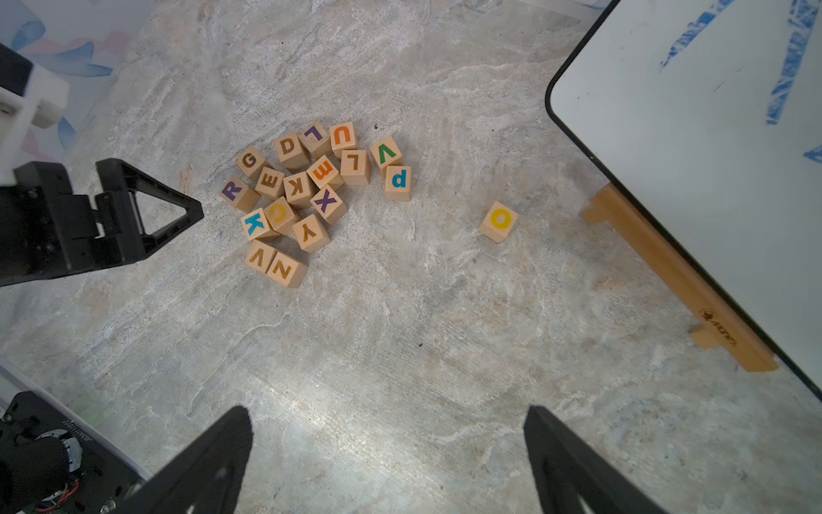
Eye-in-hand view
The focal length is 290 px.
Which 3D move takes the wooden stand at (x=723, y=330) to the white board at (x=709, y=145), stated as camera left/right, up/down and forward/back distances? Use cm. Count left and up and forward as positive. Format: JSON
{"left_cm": 4.5, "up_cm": 14.1, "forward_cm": -2.9}

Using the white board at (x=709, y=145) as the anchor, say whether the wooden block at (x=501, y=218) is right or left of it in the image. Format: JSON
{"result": "left"}

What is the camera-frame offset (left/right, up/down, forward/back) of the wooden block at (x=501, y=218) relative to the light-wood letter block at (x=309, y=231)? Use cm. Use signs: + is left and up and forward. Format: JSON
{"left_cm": -21.4, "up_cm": 1.1, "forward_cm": -2.1}

